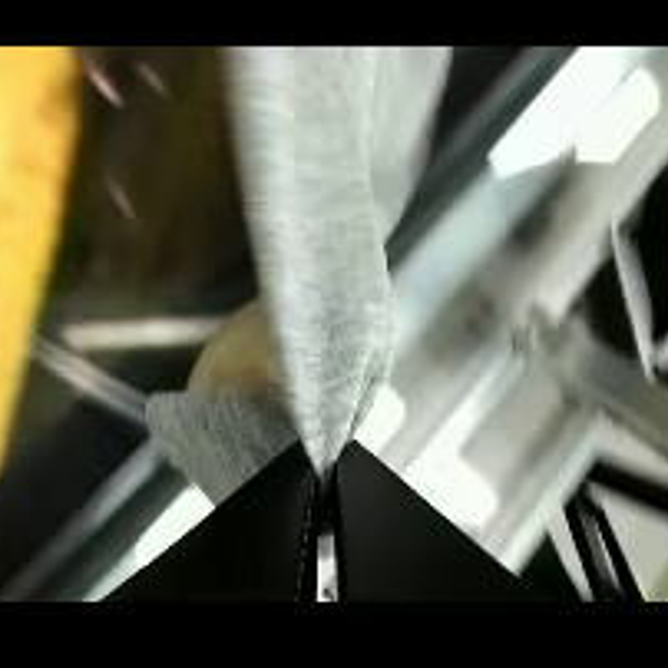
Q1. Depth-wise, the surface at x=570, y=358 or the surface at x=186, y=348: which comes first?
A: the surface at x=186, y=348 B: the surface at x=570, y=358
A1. A

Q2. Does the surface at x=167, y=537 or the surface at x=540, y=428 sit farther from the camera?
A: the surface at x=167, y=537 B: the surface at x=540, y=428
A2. B

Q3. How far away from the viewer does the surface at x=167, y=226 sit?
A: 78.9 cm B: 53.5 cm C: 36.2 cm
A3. C

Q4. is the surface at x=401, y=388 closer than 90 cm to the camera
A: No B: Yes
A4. B

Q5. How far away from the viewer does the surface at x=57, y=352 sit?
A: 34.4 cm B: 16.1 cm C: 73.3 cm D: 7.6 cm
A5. A

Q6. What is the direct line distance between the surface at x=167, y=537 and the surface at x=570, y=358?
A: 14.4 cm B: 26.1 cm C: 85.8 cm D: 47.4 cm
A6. B

